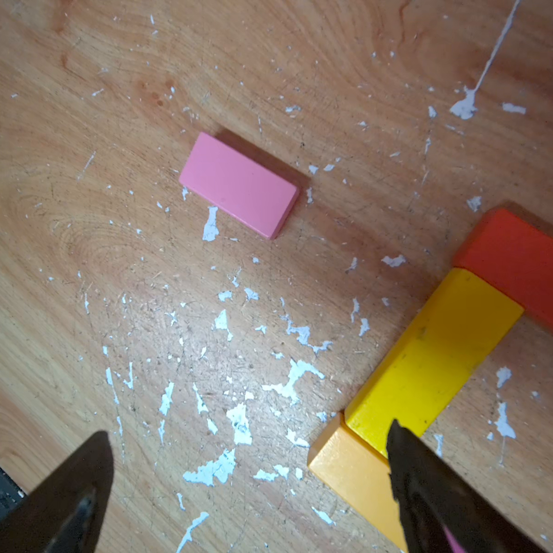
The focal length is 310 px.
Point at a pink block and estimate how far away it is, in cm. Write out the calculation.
Pixel: (238, 184)
Endpoints: (188, 156), (288, 215)
Apparent size = sqrt((288 - 188)**2 + (215 - 156)**2) = 116 px
True size ~ 6.2 cm
Depth = focal length * true size / apparent size = 310 * 6.2 / 116 = 16.6 cm
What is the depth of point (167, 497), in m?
0.20
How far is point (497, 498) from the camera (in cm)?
15.4
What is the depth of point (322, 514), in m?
0.17
